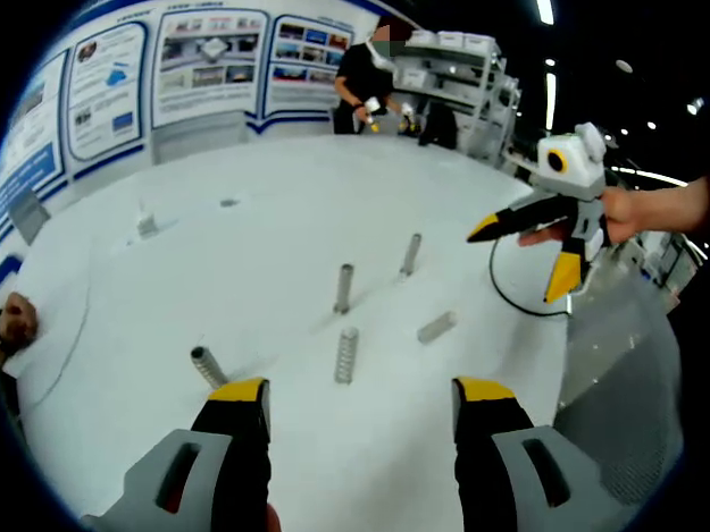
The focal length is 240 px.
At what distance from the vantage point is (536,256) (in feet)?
1.40

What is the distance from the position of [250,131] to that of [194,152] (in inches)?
52.99

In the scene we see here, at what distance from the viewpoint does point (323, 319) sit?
0.24 m

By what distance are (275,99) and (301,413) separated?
2.39m

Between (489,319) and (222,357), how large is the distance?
0.30m

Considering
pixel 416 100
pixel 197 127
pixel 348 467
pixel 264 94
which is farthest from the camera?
pixel 416 100

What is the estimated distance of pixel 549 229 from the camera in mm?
213

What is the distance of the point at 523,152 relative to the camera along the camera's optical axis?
409.2 centimetres

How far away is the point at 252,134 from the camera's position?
5.974 feet

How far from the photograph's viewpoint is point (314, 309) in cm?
24.6

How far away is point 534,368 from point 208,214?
0.54 metres

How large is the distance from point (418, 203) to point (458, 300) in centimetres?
29.7

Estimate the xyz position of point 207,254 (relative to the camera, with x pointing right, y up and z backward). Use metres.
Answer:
(-0.202, 0.016, -0.286)

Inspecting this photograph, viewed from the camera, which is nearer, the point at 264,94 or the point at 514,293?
the point at 514,293

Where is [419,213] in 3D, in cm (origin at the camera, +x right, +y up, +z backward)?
(13.2, 10.7, -47.3)

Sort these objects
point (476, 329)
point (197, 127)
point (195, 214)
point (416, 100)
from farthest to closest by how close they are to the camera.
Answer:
point (416, 100), point (197, 127), point (195, 214), point (476, 329)

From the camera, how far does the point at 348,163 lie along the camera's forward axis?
702 mm

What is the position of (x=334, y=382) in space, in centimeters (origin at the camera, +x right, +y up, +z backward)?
(-1.7, -9.8, -18.6)

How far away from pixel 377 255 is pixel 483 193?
2.022 ft

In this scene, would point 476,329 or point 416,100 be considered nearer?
point 476,329

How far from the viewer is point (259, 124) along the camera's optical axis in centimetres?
180.3

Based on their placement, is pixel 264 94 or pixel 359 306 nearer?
pixel 359 306

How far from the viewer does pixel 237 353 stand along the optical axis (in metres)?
0.19
